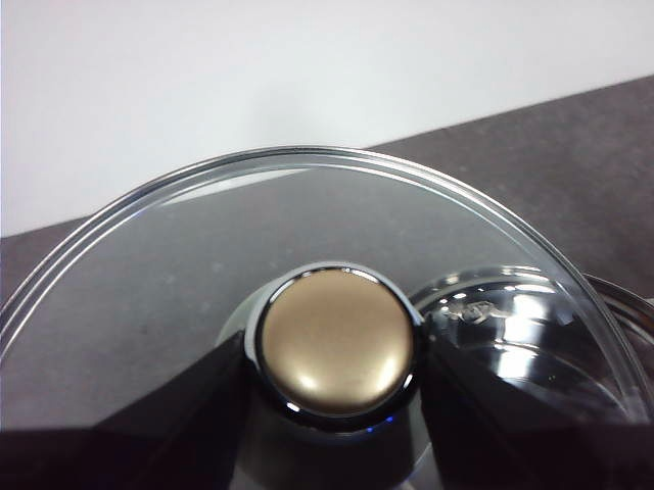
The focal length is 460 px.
What is the distance between the camera and point 468,140? I need it in centimetres.
80 cm.

What is the distance between the camera and point 322,234? I need it in centimetres.
67 cm.

What is the distance between the camera and point 220,466? I need it in centimetres.
10 cm.

What is the distance between the camera and point 328,289? I need it in centimetres.
11 cm.

What is the distance between the camera and point 522,445? I need it in centimetres.
7 cm.

